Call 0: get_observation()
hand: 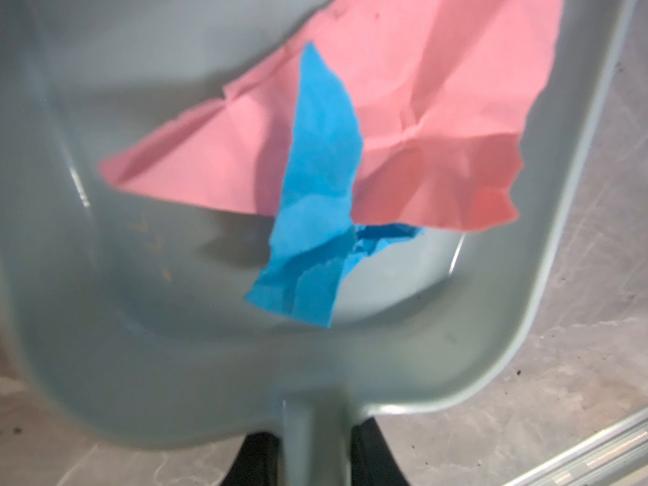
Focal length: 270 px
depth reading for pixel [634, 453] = 19.9 centimetres
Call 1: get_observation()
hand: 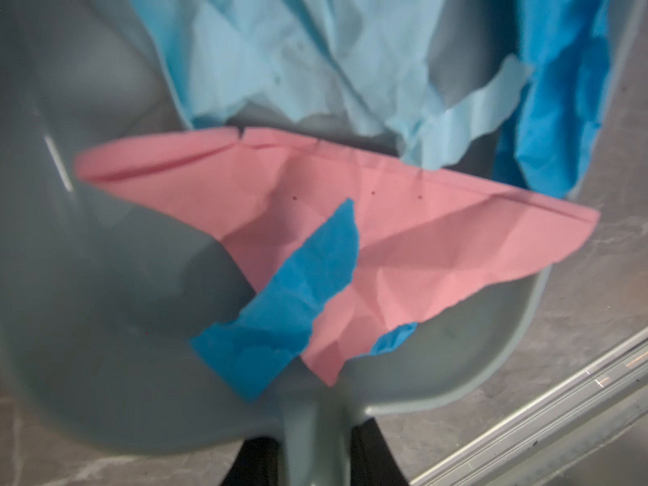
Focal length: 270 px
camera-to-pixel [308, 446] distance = 7.0 centimetres
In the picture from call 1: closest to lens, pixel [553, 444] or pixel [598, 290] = pixel [598, 290]
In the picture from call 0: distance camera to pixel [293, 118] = 6.0 centimetres
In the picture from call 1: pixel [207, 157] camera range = 5.3 centimetres
